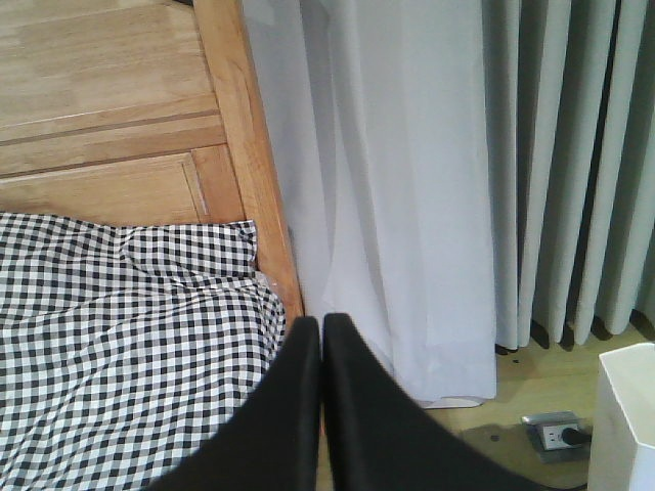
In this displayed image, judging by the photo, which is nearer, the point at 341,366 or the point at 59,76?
the point at 341,366

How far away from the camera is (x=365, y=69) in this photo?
862 millimetres

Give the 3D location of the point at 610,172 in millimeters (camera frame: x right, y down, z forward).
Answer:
(611, -105, 1074)

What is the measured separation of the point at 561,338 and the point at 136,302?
1.100 meters

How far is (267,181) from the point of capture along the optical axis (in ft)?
2.899

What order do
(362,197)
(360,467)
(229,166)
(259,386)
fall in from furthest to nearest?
(362,197) > (229,166) > (259,386) > (360,467)

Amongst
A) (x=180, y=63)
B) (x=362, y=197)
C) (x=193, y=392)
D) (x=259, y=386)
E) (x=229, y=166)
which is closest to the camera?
(x=259, y=386)

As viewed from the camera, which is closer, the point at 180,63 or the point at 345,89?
the point at 180,63

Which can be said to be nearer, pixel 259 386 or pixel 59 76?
pixel 259 386

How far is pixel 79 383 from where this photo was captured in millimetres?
731

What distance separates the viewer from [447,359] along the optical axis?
3.683 feet

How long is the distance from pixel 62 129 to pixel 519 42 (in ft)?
2.777

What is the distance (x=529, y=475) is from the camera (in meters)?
1.067

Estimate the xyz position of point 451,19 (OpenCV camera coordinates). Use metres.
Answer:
(0.227, -0.343, 0.867)

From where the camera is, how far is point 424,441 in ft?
0.227

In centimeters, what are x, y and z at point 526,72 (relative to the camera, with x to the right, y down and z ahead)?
(41.4, -29.9, 101.8)

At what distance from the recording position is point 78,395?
2.344 ft

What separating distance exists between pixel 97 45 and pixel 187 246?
350mm

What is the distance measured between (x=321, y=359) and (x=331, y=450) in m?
0.019

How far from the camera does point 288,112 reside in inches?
38.20

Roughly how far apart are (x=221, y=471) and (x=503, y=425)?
1.272m

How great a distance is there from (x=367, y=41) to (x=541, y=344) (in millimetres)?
956

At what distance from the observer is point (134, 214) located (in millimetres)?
924
